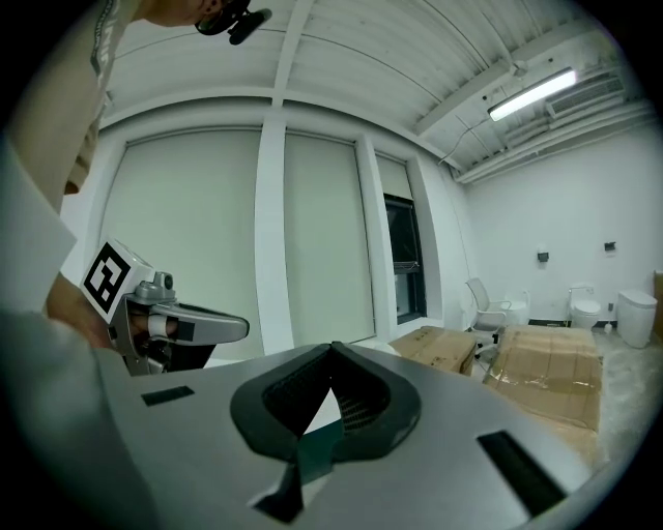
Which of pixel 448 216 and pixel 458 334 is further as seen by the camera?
pixel 448 216

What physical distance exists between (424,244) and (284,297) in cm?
172.0

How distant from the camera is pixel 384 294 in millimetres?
1317

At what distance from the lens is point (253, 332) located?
3.375 ft

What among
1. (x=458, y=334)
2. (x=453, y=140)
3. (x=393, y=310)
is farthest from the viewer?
(x=453, y=140)

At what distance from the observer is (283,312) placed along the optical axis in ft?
3.234

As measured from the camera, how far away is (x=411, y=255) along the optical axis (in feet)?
5.987

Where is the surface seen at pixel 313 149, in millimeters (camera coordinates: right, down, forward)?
(-205, -1163, 1356)

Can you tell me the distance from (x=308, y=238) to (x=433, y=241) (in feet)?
4.792

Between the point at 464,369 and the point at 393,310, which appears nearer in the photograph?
the point at 464,369

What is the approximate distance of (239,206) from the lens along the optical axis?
42.13 inches

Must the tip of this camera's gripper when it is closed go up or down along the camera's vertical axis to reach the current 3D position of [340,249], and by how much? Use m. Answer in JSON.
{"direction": "up", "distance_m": 0.188}

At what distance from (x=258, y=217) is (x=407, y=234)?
5.472 feet

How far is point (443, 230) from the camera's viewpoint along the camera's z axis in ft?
5.720

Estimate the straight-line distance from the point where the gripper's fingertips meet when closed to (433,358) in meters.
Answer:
0.986

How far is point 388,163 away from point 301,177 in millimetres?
1235

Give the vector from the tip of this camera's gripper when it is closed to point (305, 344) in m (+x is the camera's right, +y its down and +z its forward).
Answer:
(-0.226, 0.588, 1.075)

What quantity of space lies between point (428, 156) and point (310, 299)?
256.9 centimetres

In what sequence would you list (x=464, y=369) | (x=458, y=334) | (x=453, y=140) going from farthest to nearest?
(x=453, y=140) > (x=458, y=334) > (x=464, y=369)

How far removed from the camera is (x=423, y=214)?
176.3 centimetres

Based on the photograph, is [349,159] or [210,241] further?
[349,159]

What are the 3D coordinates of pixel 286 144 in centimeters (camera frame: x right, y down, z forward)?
(-45.6, -116.5, 125.3)

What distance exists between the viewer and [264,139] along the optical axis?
40.19 inches

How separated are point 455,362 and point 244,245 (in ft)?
5.058

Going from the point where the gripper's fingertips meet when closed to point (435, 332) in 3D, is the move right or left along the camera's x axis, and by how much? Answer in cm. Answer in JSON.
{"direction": "right", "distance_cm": 80.8}

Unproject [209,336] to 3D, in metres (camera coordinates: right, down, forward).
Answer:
(-0.122, 0.070, 0.122)

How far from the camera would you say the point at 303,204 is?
4.186 ft
